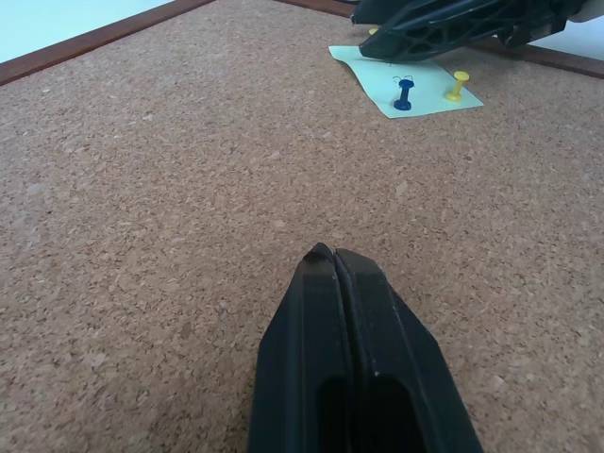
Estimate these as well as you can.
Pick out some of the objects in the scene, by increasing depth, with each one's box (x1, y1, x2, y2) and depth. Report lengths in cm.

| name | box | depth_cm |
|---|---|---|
| cork board | [0, 0, 604, 453] | 13.0 |
| blue push pin | [394, 78, 414, 110] | 16.9 |
| yellow push pin | [445, 71, 469, 102] | 17.1 |
| light green paper note | [329, 46, 483, 119] | 18.5 |

